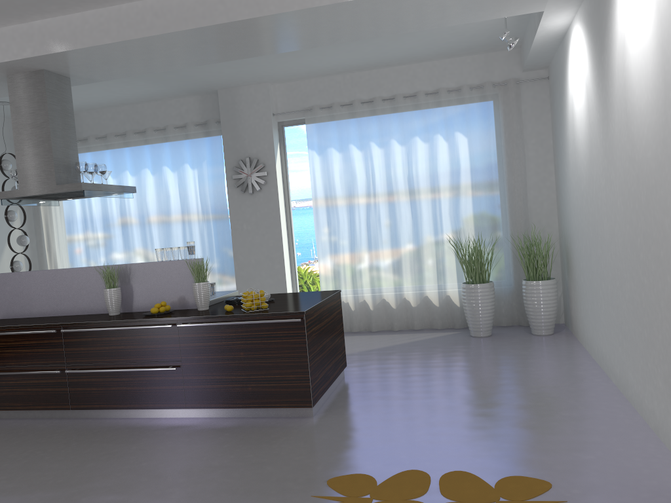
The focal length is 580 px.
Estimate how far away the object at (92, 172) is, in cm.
586.0
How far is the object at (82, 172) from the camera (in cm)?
570.7
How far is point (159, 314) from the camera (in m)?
5.070
